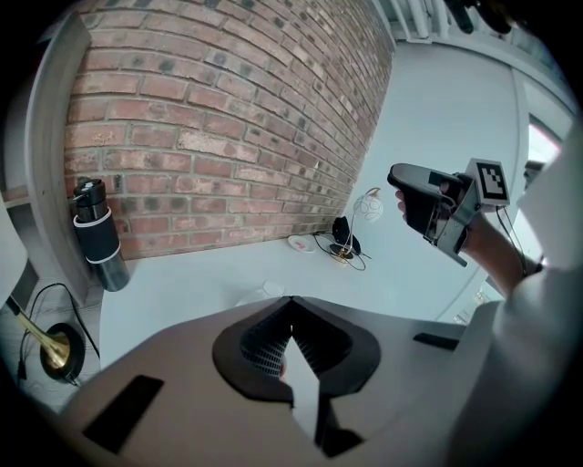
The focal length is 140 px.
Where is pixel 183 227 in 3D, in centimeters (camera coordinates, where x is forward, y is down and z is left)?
(35.7, -1.1, 32.6)

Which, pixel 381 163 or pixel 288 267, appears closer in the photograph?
pixel 288 267

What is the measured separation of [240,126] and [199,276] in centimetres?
44.5

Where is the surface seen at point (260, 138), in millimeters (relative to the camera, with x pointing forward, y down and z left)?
(380, -294, 93)

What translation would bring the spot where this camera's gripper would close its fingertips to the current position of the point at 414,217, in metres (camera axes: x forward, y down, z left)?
(0.084, -0.077, -0.209)

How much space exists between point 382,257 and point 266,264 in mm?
873

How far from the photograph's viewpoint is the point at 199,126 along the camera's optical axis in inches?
10.06

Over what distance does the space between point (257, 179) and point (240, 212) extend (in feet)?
0.44

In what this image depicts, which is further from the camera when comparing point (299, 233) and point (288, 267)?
point (299, 233)

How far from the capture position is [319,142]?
54.4cm

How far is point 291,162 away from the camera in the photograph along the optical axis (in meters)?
0.51

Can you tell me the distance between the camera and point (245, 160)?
15.33 inches

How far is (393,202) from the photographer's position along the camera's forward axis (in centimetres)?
81.7

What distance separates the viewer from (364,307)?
0.43 metres

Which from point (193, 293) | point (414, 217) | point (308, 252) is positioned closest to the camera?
point (414, 217)

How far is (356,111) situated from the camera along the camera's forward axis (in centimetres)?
58.2

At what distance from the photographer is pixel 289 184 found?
561 millimetres

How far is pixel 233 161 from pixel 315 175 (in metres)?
0.41

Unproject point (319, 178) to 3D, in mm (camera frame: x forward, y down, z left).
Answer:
(669, -271, -147)

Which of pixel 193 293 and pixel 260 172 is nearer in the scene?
pixel 193 293

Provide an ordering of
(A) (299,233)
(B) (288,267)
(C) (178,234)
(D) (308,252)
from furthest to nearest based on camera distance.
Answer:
(A) (299,233)
(D) (308,252)
(B) (288,267)
(C) (178,234)

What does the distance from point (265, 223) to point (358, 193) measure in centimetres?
80.1

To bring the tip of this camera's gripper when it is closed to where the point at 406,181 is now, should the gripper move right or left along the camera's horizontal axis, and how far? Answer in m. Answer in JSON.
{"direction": "right", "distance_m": 0.154}

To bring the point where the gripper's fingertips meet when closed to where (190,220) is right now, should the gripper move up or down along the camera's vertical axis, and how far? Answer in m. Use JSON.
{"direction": "up", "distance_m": 0.087}

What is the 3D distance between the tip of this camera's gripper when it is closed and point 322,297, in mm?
375

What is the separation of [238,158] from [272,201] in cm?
22.0

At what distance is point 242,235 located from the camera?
1.746 feet
